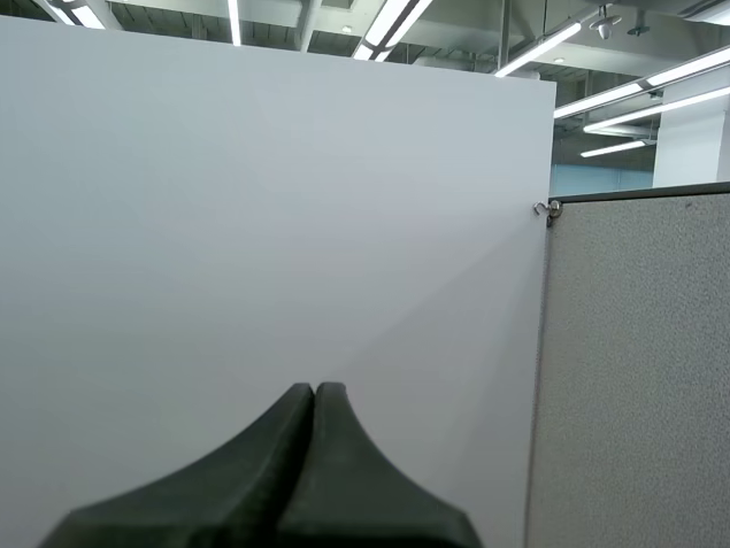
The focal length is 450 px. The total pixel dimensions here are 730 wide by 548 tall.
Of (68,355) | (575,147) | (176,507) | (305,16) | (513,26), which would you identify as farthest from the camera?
(575,147)

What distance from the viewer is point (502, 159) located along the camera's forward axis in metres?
0.528

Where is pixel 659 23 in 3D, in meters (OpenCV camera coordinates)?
(2.379, -2.028, 3.579)

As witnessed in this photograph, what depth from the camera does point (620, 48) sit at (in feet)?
11.566

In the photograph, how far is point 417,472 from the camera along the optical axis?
552 millimetres

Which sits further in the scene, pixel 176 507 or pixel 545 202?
pixel 545 202

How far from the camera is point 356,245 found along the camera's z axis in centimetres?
50.1

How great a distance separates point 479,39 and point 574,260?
146.79 inches

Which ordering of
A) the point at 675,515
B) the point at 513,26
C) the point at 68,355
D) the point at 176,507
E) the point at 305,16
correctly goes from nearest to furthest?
the point at 176,507 → the point at 675,515 → the point at 68,355 → the point at 305,16 → the point at 513,26

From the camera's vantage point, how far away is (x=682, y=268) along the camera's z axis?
38.5 cm

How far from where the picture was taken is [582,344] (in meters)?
0.504

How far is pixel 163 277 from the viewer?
46.0 cm

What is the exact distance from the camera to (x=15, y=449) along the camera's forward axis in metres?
0.453

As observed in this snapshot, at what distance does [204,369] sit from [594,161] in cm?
474.7

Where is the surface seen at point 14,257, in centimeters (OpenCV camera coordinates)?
(-33.8, -1.6, 42.7)

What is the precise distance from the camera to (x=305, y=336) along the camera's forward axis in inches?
19.69

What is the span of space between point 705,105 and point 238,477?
4837 millimetres

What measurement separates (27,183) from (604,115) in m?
4.814

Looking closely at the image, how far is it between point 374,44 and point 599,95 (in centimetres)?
203.1

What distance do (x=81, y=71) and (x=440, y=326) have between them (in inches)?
17.95

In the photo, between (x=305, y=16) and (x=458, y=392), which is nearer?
(x=458, y=392)

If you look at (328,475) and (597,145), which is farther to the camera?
(597,145)

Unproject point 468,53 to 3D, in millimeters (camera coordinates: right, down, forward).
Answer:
(929, -1983, 3991)
